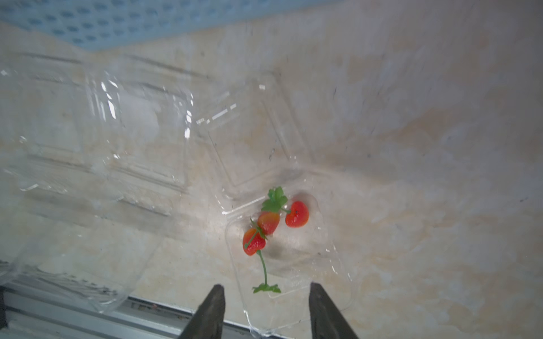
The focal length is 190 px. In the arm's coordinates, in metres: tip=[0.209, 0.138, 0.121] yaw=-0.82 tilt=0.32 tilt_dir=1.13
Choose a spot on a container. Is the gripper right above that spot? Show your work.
Container: at (257, 157)
Going straight down, the gripper lands at: (282, 209)
Error right in the image ≈ -0.027 m
Error up in the image ≈ 0.051 m
Image right, in the arm's axes = (cos(yaw), sin(yaw)) = (cos(-0.82), sin(-0.82)) = (0.682, -0.731)
Image up, in the arm's axes = (-sin(yaw), cos(yaw)) = (0.731, 0.682)
Move = error right · image right + error up · image up = -0.027 · (0.682, -0.731) + 0.051 · (0.731, 0.682) = (0.019, 0.055) m
Goal = tip + move = (0.209, 0.138) + (0.019, 0.055) = (0.228, 0.193) m
Length of the move = √(0.019² + 0.055²) = 0.058 m
Lined up (within 0.02 m)? 0.058 ≥ 0.02, so no
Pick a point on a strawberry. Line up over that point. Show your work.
Strawberry: at (297, 218)
Going straight down, the gripper lands at: (282, 209)
Error right in the image ≈ 0.015 m
Error up in the image ≈ -0.004 m
Image right, in the arm's axes = (cos(yaw), sin(yaw)) = (cos(-0.82), sin(-0.82)) = (0.682, -0.731)
Image up, in the arm's axes = (-sin(yaw), cos(yaw)) = (0.731, 0.682)
Move = error right · image right + error up · image up = 0.015 · (0.682, -0.731) + (-0.004) · (0.731, 0.682) = (0.007, -0.014) m
Goal = tip + move = (0.209, 0.138) + (0.007, -0.014) = (0.216, 0.124) m
Length of the move = √(0.007² + (-0.014)²) = 0.016 m
Lined up before moving (within 0.02 m)? 0.016 < 0.02, so yes
